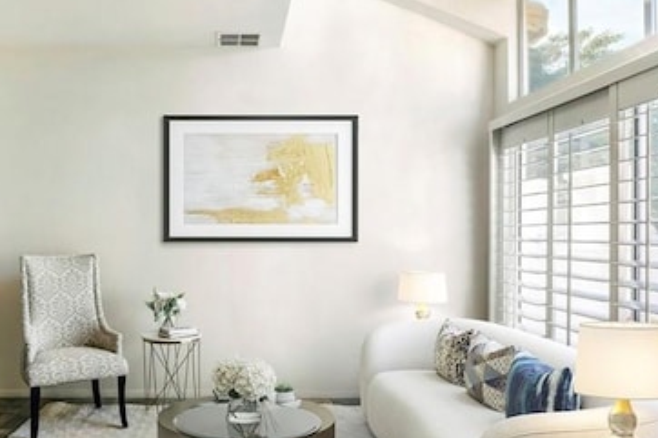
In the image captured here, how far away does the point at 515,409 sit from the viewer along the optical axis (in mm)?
3067

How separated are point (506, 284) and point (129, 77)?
11.1 ft

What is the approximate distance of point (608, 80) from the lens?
377 cm

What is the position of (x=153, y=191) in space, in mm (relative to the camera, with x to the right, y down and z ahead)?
(-1422, -221, 5158)

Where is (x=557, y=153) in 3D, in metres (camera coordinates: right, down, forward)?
(1.44, -0.42, 4.50)

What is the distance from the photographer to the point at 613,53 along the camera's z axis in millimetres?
3955

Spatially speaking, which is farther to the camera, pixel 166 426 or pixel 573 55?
pixel 573 55

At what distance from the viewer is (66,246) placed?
5.05 meters

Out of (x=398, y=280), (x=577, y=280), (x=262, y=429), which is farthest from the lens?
(x=398, y=280)

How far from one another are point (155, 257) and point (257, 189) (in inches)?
38.9

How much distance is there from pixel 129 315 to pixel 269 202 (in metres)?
1.46

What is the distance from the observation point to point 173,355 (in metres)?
5.12

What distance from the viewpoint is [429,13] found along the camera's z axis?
5.43 m

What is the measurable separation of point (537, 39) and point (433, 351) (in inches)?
93.6

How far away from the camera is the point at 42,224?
5.04m

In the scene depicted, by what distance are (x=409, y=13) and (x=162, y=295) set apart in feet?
9.91

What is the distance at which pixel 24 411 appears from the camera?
4558mm

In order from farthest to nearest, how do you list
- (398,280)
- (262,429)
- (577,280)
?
(398,280) → (577,280) → (262,429)

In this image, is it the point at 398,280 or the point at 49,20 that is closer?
the point at 49,20

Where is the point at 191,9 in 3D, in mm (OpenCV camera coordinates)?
(-931, -1409, 4363)

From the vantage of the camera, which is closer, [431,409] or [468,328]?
[431,409]

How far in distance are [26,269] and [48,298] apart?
0.27 m

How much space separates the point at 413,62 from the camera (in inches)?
217
